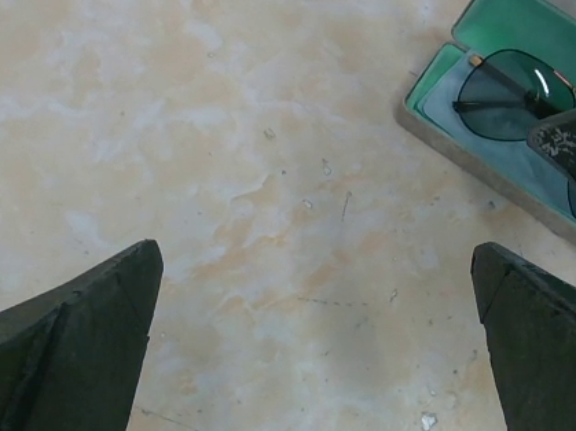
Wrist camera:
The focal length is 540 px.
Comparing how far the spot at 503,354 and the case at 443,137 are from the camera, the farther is the case at 443,137.
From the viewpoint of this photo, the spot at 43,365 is 90 mm away.
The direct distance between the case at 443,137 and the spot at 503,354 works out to 205 mm.
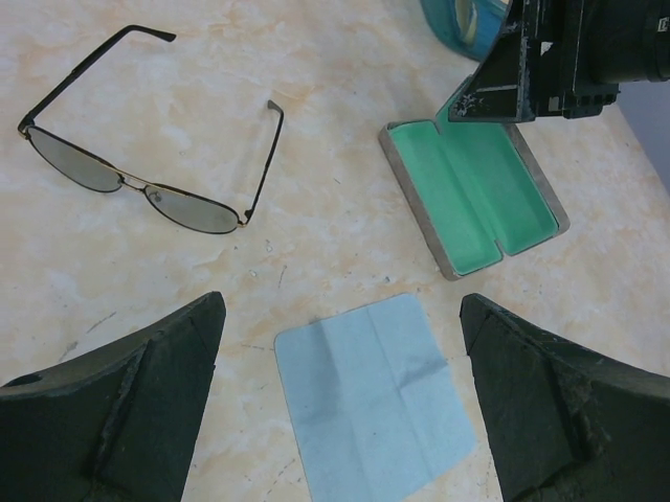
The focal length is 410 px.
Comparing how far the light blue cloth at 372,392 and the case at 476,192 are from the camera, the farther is the case.
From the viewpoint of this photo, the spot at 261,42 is 385 mm away.
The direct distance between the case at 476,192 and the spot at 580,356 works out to 308 mm.
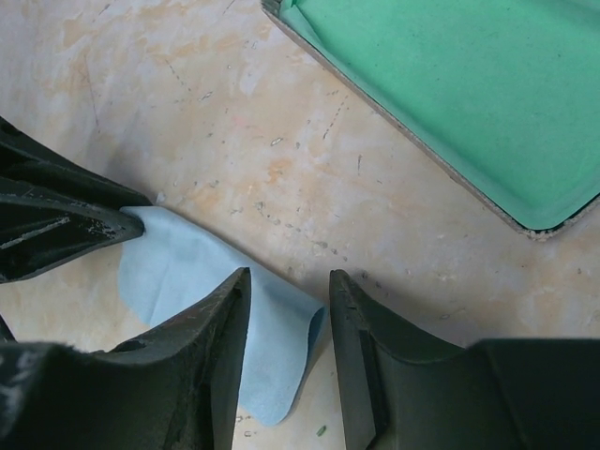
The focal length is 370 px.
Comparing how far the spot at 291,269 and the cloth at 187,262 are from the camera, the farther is the cloth at 187,262.
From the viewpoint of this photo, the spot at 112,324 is 227 mm away.
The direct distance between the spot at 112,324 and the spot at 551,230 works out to 233 mm.
